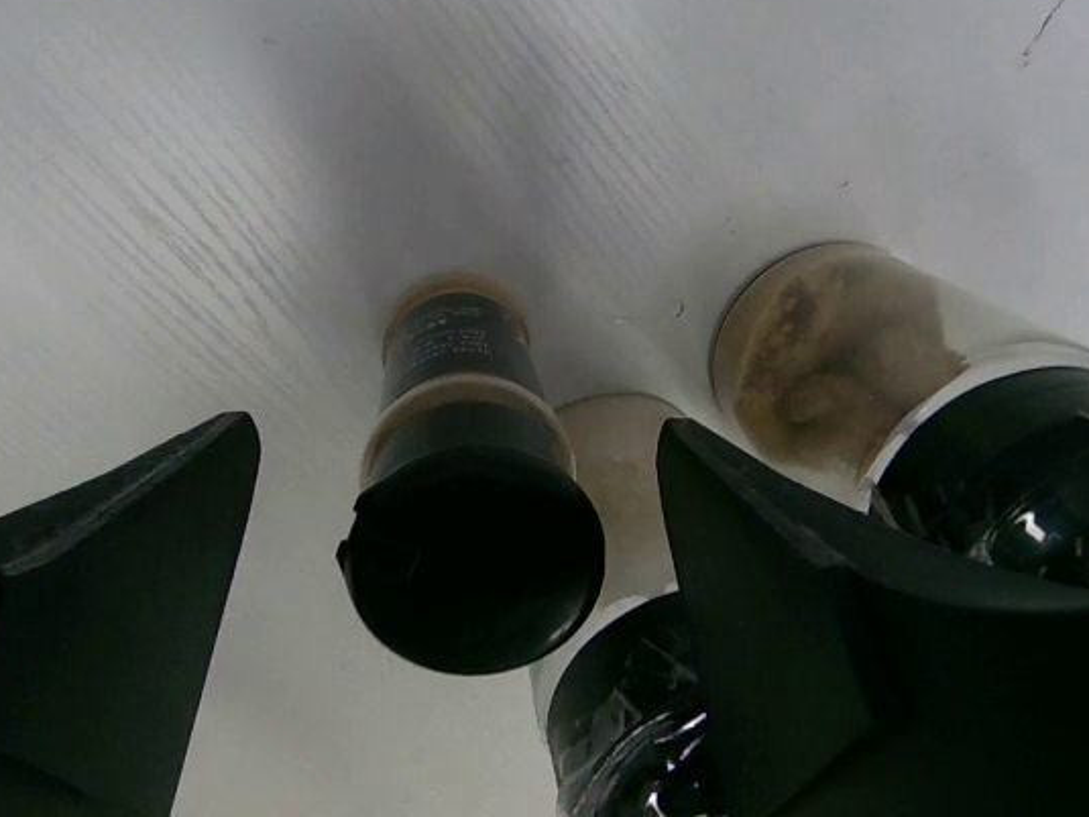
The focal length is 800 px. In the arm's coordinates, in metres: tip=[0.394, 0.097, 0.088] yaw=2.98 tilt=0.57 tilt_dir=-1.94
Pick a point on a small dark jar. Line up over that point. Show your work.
Small dark jar: at (465, 500)
Spot straight below the gripper: (457, 431)
Gap right in the image ≈ -0.001 m
Gap up in the image ≈ 0.003 m
Image right, in the arm's axes = (cos(yaw), sin(yaw)) = (cos(2.98), sin(2.98)) = (-0.987, 0.161)
Image up, in the arm's axes = (-sin(yaw), cos(yaw)) = (-0.161, -0.987)
Move = gap right × image right + gap up × image up = -0.001 × (-0.987, 0.161) + 0.003 × (-0.161, -0.987) = (0.001, -0.003) m
Goal = tip + move = (0.394, 0.097) + (0.001, -0.003) = (0.395, 0.094) m
Distance to move = √(0.001² + (-0.003)²) = 0.003 m
Lined up already (within 0.02 m)? 0.003 < 0.02, so yes
